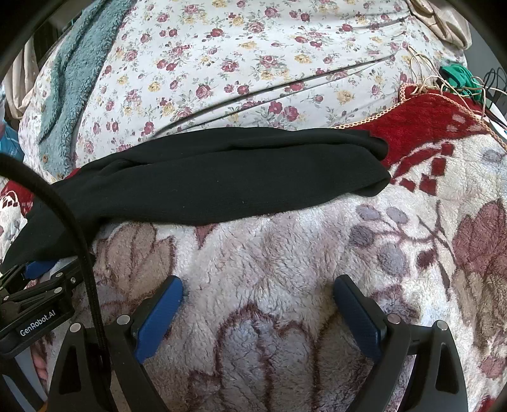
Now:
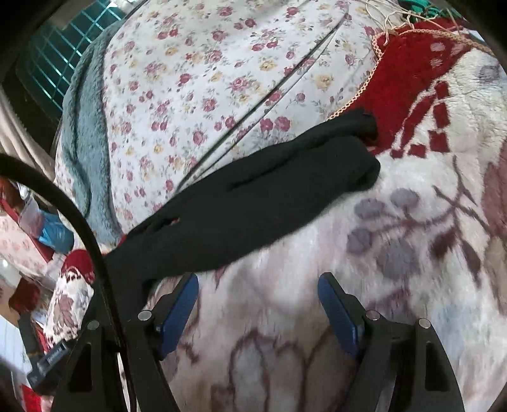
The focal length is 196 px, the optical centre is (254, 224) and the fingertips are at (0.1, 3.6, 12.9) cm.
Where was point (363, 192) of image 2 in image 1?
[363, 198]
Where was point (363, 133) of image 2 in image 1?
[376, 152]
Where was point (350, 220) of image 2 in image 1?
[353, 217]
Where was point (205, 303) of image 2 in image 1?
[183, 262]
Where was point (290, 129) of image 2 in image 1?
[294, 121]
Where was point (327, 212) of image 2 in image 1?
[332, 203]
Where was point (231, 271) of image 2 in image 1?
[221, 232]
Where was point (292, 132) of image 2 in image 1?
[295, 125]
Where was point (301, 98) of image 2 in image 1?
[319, 100]
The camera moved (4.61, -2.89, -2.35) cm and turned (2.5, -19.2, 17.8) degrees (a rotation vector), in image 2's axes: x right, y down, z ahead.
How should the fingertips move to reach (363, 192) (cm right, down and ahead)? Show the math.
In image 1: (363, 198)
Lens distortion: large, but it has little effect on this depth
Corrected for the turn = (363, 198) rotated by (-2.5, 19.2, -17.8) degrees = (453, 147)
Shift in x = 453 − 363 = 90 px
Pixels from centre = 453 − 254 = 199 px
Depth = (focal length × move right − pixels from centre × move ahead) ÷ shift = (196 × 4.61 − 199 × (-2.35)) ÷ 90 = (903.56 − (-467.65)) ÷ 90 = 1371.21 ÷ 90 = 15.2 cm
Right of the camera ≈ 9.6 cm
Down from the camera ≈ -2.8 cm
From the fingertips = (right, down, depth) − fingertips = (9.6, -2.8, 15.2) − (0.1, 3.6, 12.9) = (9.5, -6.4, 2.3) cm
Would the fingertips close on that exact spot? no
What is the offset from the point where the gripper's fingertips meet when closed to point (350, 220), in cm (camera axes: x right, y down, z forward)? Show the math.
In image 1: (353, 217)
Lens distortion: small
Corrected for the turn = (353, 217) rotated by (-2.5, 19.2, -17.8) degrees = (446, 175)
Shift in x = 446 − 350 = 96 px
Pixels from centre = 446 − 254 = 192 px
Depth = (focal length × move right − pixels from centre × move ahead) ÷ shift = (196 × 4.61 − 192 × (-2.35)) ÷ 96 = (903.56 − (-451.2)) ÷ 96 = 1354.76 ÷ 96 = 14.1 cm
Right of the camera ≈ 7.5 cm
Down from the camera ≈ -0.3 cm
From the fingertips = (right, down, depth) − fingertips = (7.5, -0.3, 14.1) − (0.1, 3.6, 12.9) = (7.4, -3.9, 1.2) cm
Would the fingertips close on that exact spot? no
